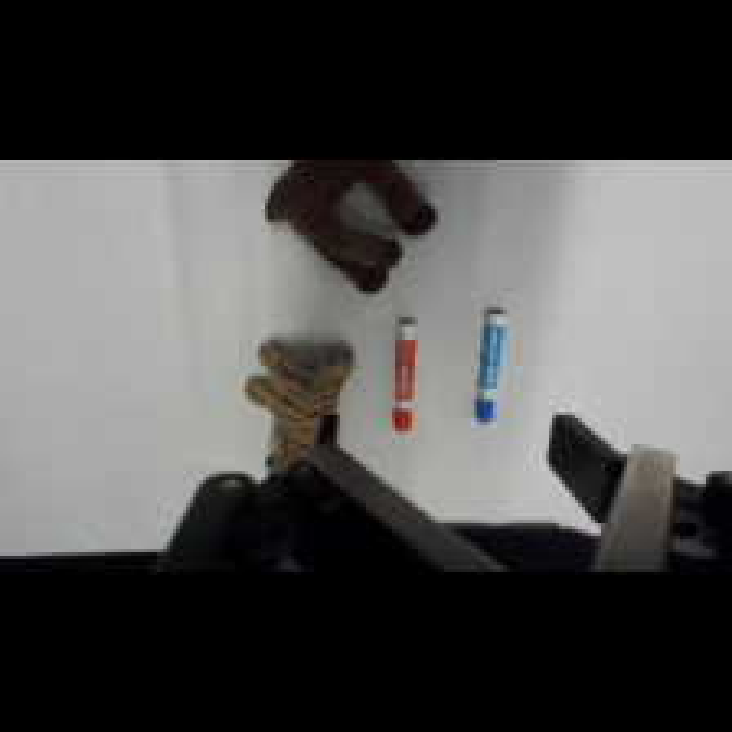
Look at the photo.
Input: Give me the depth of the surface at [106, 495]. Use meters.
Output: 0.451 meters.
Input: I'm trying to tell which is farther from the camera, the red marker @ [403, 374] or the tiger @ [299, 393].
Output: The red marker.
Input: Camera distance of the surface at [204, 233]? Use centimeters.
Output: 36.4 centimeters.
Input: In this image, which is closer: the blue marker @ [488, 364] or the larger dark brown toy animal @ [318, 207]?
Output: The larger dark brown toy animal.
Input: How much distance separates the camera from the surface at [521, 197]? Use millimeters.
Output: 372 millimeters.
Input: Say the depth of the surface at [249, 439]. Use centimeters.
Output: 43.9 centimeters.
